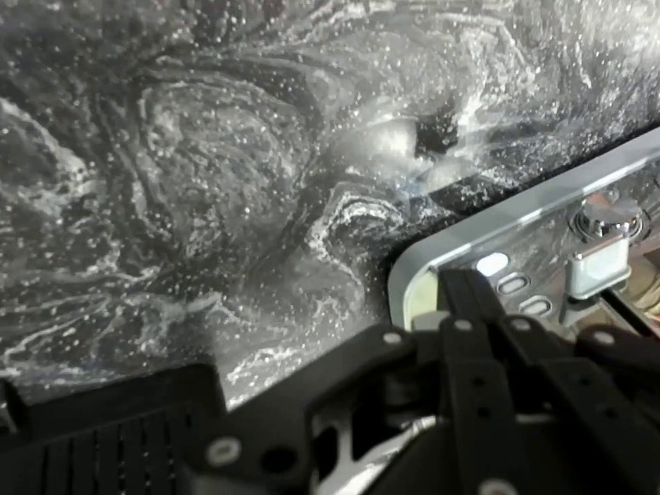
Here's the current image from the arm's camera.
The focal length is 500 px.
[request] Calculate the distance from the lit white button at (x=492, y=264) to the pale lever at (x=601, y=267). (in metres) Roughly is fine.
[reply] 0.05 metres
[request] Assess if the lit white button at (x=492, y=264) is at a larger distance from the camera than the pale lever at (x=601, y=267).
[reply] yep
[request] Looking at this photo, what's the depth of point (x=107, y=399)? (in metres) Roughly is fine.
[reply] 0.25 metres
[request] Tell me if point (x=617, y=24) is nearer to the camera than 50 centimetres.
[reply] yep
